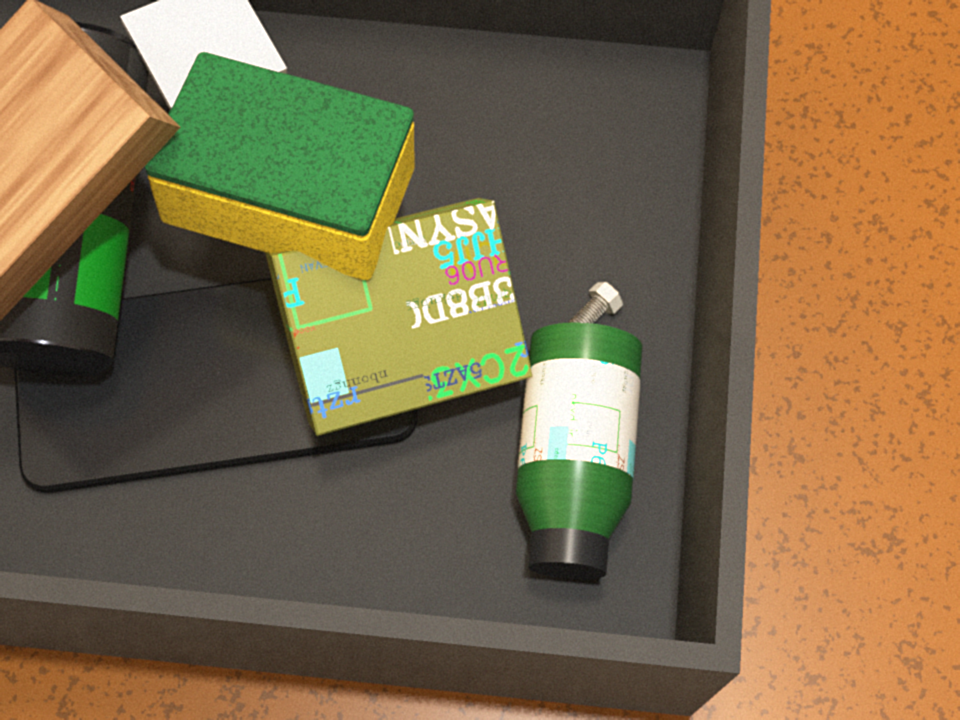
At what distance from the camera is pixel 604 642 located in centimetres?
48.7

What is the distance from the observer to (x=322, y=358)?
0.585 metres

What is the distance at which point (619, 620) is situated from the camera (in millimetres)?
607

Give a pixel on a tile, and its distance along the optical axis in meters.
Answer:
(193, 32), 0.622 meters

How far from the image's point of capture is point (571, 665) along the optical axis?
0.505m

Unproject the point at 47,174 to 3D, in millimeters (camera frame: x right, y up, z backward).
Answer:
(-147, 63, -524)

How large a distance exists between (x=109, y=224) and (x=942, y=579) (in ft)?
1.173

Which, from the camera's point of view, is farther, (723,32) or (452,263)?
(723,32)

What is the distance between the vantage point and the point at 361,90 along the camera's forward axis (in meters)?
0.684

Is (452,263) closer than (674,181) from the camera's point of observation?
Yes

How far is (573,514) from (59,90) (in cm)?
23.9

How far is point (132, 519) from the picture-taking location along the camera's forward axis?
2.035ft

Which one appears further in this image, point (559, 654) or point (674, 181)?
point (674, 181)

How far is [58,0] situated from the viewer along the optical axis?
2.295 feet

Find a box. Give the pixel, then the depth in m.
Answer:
[404,319], 0.590 m

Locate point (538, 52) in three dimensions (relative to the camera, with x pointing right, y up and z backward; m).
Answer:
(0.026, 0.137, -0.691)

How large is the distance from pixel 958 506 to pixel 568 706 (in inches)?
7.00

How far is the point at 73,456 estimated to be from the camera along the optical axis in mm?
620

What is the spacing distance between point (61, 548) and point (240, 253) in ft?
0.470
